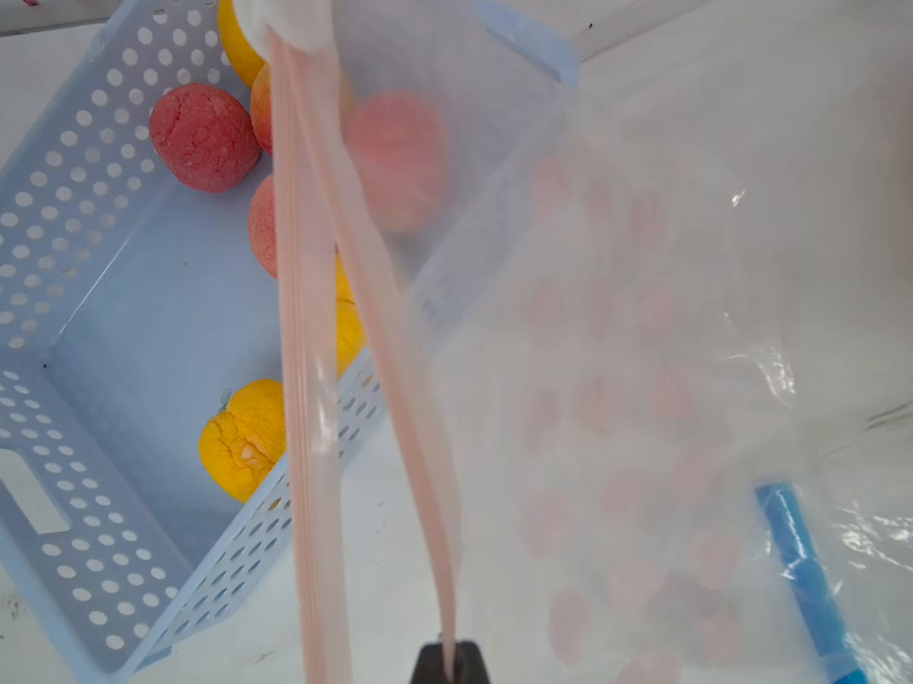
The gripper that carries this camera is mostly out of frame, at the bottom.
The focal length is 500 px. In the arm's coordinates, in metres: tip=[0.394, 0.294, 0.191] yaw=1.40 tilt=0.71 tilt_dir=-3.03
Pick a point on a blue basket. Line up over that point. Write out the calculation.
Blue basket: pixel (78, 327)
Where the gripper would land: (526, 572)
Offset right in the image ≈ -0.309 m
Offset up in the image ≈ 0.145 m
Image right, in the arm's axes = (cos(yaw), sin(yaw)) = (cos(1.40), sin(1.40)) = (0.170, 0.985)
Image up, in the arm's axes = (-sin(yaw), cos(yaw)) = (-0.985, 0.170)
Move = offset right × image right + offset up × image up = -0.309 × (0.170, 0.985) + 0.145 × (-0.985, 0.170) = (-0.195, -0.280) m
Goal = tip + move = (0.394, 0.294) + (-0.195, -0.280) = (0.199, 0.014) m
Length of the move = √((-0.195)² + (-0.280)²) = 0.341 m
Lined up already (within 0.02 m)? 0.341 ≥ 0.02, so no
